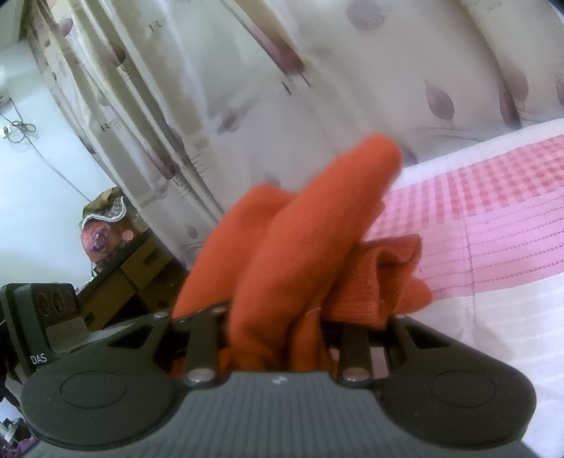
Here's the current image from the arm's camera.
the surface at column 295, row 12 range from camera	40.9 centimeters
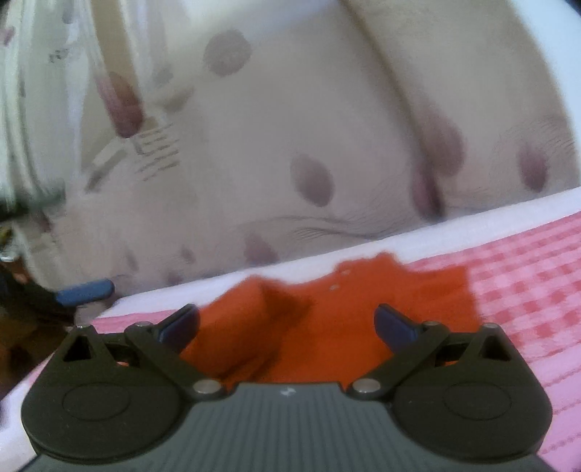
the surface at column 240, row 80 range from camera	36.7 centimeters
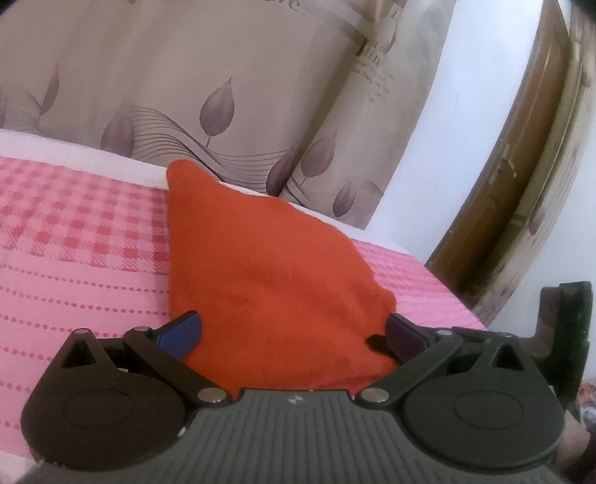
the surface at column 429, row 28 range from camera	39.0 centimeters
